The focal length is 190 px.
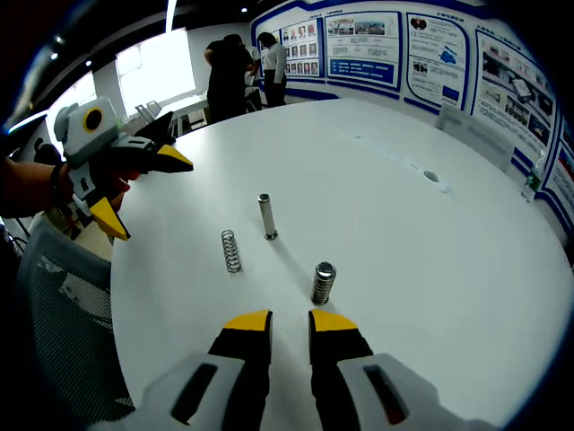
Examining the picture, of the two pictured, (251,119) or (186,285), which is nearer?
(186,285)

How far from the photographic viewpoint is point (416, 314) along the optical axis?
5.54 inches

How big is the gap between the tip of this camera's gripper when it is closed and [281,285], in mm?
55

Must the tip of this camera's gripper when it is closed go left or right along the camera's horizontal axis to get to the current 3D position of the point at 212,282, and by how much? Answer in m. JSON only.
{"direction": "left", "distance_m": 0.087}

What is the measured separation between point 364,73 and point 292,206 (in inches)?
98.12

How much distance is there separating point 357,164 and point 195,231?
0.30 meters

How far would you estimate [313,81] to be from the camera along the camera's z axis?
2.46m

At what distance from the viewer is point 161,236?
230mm

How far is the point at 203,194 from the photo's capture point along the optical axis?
0.29 meters

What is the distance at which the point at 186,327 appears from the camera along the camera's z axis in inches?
5.70

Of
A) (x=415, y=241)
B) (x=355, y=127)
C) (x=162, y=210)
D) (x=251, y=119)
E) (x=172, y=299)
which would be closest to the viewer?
(x=172, y=299)

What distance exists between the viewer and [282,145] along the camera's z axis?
1.334 ft

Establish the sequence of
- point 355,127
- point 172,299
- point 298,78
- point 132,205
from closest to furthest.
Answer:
point 172,299 < point 132,205 < point 355,127 < point 298,78

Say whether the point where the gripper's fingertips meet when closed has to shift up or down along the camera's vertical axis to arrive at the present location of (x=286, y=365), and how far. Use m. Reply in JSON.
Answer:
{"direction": "down", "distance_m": 0.057}

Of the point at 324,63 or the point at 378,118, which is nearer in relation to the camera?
the point at 378,118

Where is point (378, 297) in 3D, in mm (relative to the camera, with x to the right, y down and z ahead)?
(86, 74, 160)

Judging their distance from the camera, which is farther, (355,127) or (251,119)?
(251,119)

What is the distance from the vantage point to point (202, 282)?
18.1cm

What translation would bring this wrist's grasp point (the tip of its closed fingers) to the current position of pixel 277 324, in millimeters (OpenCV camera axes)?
(-16, 30, 25)

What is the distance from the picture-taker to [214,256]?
205 mm

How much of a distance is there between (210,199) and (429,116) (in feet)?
7.22

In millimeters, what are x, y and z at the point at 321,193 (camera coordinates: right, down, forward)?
(45, -42, 274)

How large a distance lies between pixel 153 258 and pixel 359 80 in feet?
8.83

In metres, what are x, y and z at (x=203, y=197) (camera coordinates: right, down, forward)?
(-0.143, -0.039, 0.285)

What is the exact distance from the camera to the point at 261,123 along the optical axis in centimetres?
54.8

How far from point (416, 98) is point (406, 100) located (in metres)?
0.13

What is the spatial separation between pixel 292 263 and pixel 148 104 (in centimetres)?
378.8
